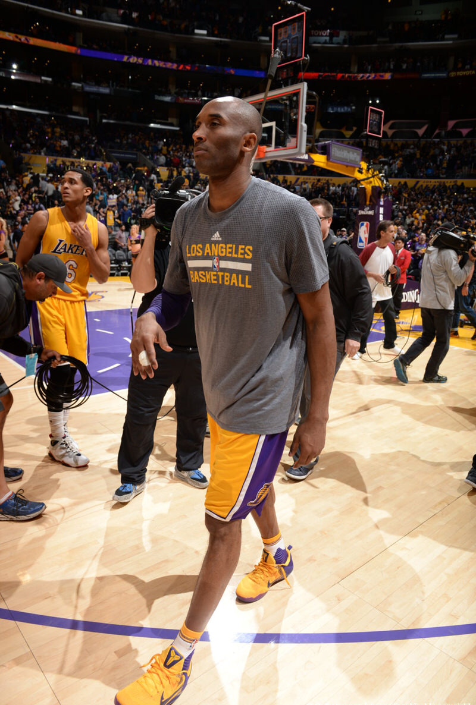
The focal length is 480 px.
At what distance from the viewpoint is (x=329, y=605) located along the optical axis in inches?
86.7

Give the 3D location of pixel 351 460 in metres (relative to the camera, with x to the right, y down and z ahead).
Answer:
(0.90, 0.85, 3.78)

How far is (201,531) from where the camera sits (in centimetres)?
273

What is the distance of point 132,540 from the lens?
264 cm

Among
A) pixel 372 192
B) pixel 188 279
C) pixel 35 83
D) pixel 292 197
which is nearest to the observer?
pixel 292 197

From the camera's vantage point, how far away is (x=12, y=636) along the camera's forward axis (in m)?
1.97

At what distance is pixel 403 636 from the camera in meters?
2.04

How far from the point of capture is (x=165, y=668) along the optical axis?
5.54 feet

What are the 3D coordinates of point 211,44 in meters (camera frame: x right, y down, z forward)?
(-1.63, -19.01, 29.45)

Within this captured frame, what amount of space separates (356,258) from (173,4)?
34048 mm

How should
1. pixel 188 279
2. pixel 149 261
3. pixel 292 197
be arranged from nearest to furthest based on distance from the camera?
1. pixel 292 197
2. pixel 188 279
3. pixel 149 261

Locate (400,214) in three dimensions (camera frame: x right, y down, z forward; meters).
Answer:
(7.32, -6.21, 21.56)

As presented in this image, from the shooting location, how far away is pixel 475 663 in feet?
6.29

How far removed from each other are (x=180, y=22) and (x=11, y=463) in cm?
3379

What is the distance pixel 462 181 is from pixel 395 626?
26957mm

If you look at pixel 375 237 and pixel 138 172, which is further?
pixel 138 172

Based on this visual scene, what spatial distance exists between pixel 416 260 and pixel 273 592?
12.4 m

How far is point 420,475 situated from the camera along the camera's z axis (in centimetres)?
358

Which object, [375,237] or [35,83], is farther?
[35,83]

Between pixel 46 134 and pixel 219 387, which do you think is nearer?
pixel 219 387

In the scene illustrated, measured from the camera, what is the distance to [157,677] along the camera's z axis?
1.67 metres

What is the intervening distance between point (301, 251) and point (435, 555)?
2.02 metres

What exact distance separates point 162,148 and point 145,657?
28.9 m
